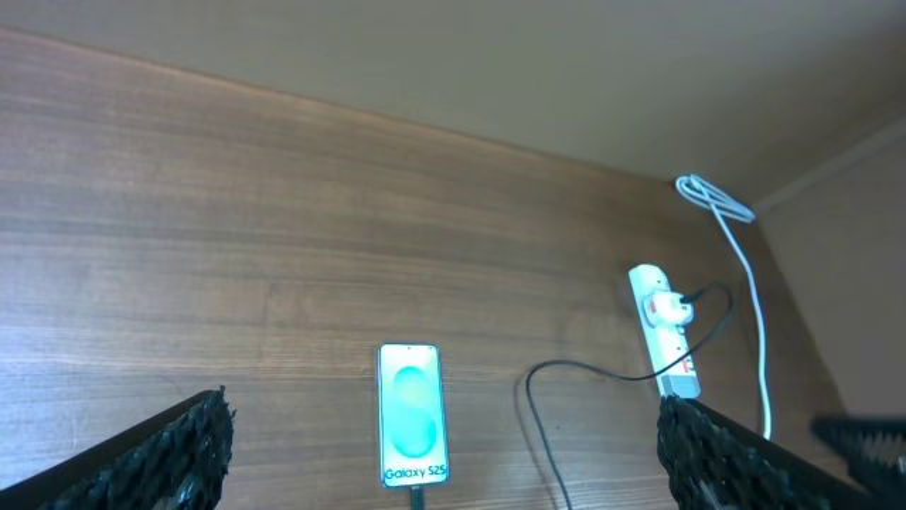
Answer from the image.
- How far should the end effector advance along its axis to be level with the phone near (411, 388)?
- 314 millimetres.
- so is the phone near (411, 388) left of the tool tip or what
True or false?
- True.
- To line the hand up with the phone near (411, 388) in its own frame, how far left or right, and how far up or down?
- 47 millimetres to the left; 279 millimetres down.
